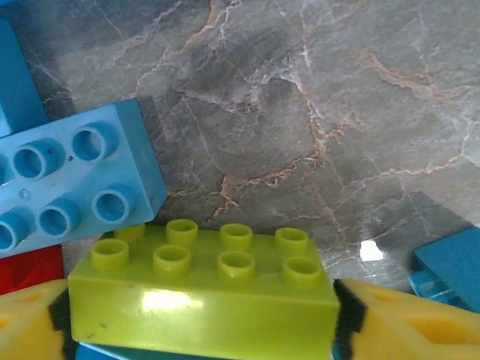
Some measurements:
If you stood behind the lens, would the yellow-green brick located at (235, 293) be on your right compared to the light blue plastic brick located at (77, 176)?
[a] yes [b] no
[a] yes
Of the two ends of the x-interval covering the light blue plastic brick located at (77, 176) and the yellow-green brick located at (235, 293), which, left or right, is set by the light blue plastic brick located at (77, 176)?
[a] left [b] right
[a] left
